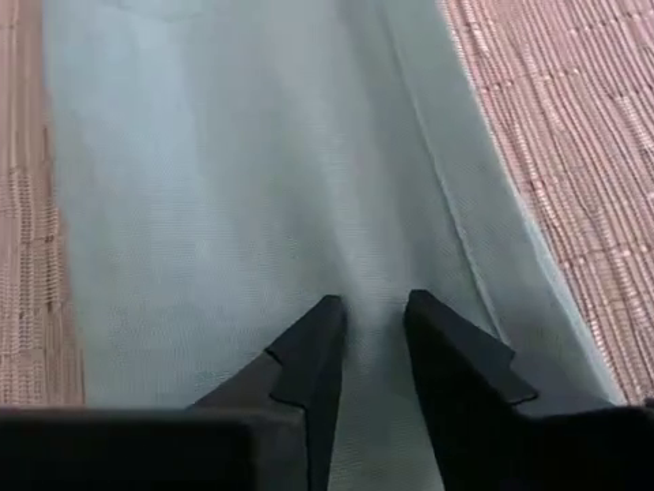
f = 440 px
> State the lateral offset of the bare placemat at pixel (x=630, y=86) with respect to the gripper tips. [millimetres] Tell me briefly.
Estimate: 69mm to the right.
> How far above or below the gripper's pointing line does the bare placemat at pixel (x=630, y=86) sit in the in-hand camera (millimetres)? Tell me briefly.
Should be 55mm up.
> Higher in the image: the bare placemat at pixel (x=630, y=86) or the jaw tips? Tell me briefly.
In the image, the bare placemat at pixel (x=630, y=86) appears higher than the jaw tips.
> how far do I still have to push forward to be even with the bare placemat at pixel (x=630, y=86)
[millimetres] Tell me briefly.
Estimated 37mm.
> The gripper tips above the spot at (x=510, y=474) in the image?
Yes.
